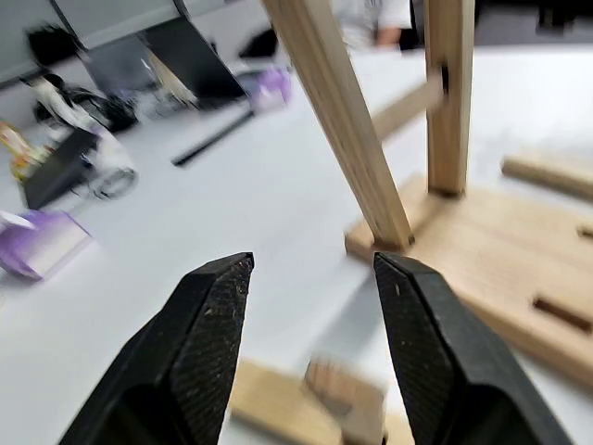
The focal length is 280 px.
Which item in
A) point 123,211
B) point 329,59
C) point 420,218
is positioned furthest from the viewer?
point 123,211

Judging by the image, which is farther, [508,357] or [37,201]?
[37,201]

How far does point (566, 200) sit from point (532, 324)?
0.575ft

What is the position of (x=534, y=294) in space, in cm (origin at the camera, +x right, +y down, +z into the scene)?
(16.6, 3.9, 20.5)

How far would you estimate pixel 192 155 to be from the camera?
64.0 cm

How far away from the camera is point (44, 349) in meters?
0.319

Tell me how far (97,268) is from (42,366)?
14.7 centimetres

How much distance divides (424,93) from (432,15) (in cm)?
6.2

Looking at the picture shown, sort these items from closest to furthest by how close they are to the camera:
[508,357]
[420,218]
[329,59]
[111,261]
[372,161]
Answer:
1. [508,357]
2. [329,59]
3. [372,161]
4. [420,218]
5. [111,261]

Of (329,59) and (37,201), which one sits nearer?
(329,59)

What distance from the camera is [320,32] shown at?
0.157 metres

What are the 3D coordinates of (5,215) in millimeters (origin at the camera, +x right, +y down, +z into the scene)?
(-437, -37, 403)

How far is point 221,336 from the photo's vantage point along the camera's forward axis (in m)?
0.071

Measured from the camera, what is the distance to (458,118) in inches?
10.28

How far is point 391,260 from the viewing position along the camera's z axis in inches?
3.34

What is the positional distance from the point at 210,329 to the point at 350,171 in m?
0.179

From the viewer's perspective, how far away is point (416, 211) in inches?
11.59

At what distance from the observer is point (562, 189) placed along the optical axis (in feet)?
0.973

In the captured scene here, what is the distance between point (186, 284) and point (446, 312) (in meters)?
0.061

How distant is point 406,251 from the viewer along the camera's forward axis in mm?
258

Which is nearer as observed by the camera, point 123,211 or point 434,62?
point 434,62

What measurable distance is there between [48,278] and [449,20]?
1.939 ft

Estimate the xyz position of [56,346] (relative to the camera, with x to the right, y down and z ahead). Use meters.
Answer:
(-0.284, 0.119, 0.317)
